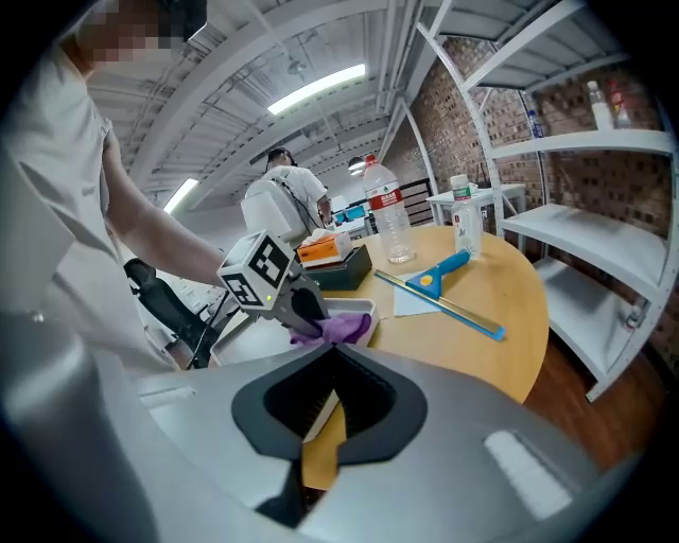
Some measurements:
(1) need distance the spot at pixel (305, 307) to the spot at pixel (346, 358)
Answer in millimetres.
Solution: 206 millimetres
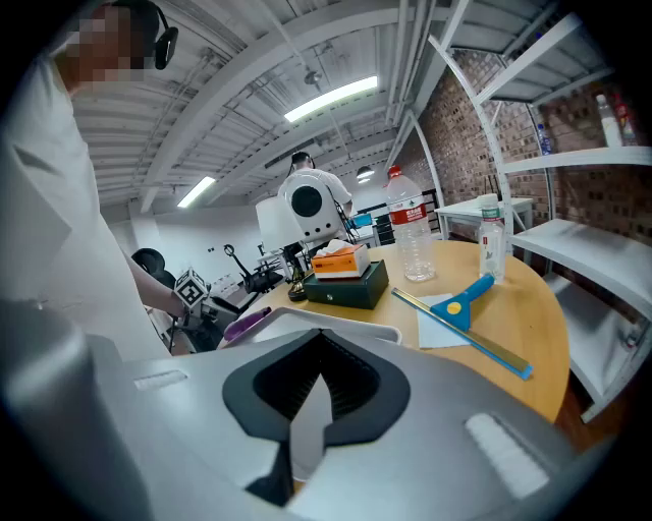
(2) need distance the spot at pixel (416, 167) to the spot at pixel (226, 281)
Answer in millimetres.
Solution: 5516 millimetres
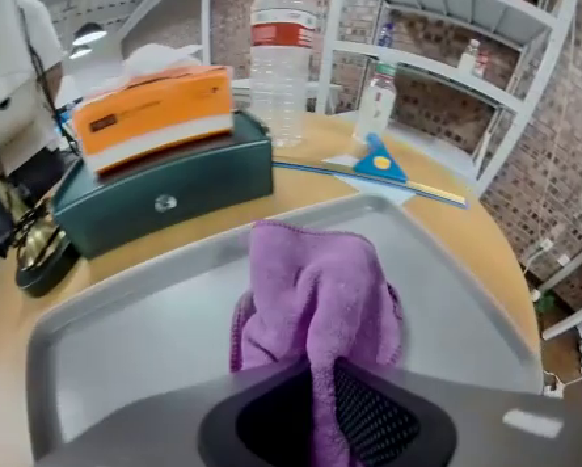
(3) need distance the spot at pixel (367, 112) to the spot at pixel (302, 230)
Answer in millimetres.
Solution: 401 millimetres
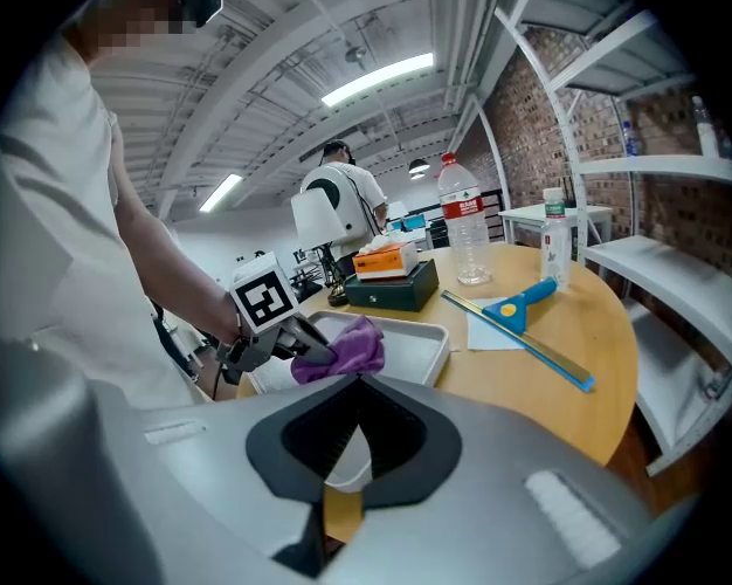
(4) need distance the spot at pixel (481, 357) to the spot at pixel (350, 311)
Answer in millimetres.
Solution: 369 millimetres
